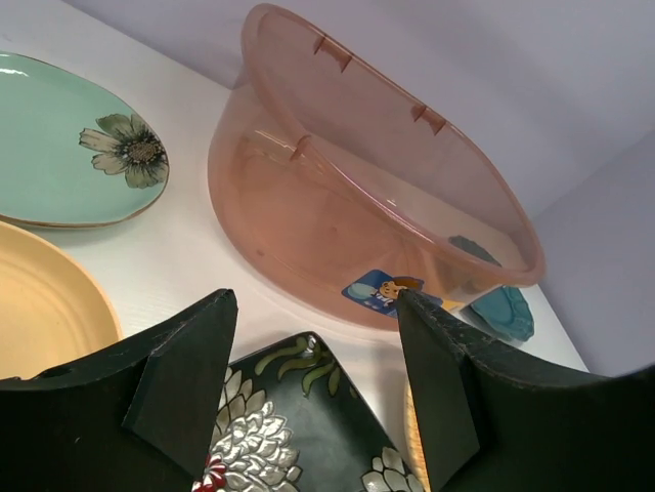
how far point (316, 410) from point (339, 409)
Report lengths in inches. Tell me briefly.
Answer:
Around 0.8 in, point to point.
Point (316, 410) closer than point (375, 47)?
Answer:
Yes
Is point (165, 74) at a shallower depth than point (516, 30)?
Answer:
Yes
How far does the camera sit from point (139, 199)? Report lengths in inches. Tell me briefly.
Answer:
Point (139, 199) sits about 13.8 in away.
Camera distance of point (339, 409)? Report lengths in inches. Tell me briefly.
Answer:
Close to 13.1 in.
